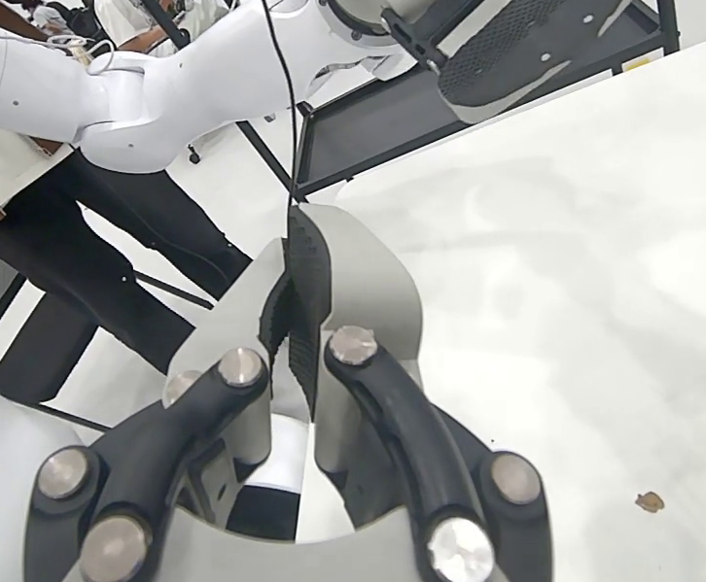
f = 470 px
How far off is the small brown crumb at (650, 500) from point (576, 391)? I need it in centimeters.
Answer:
Around 7.3 cm.
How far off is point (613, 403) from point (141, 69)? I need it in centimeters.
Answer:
Around 46.6 cm.
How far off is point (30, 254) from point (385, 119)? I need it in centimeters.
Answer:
Around 74.9 cm.
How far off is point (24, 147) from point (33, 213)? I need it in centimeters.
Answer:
Around 14.0 cm.
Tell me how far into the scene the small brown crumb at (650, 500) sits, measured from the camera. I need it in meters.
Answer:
0.297 m or so.
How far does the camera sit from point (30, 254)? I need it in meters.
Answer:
That's 0.772 m.
